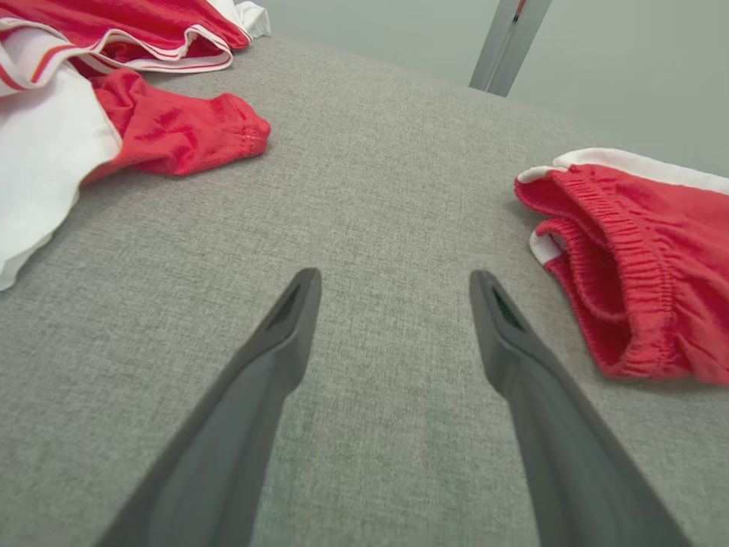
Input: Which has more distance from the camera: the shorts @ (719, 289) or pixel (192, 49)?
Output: Pixel (192, 49).
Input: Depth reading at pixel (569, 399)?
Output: ~6.6 cm.
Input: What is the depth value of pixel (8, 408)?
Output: ~12.1 cm.
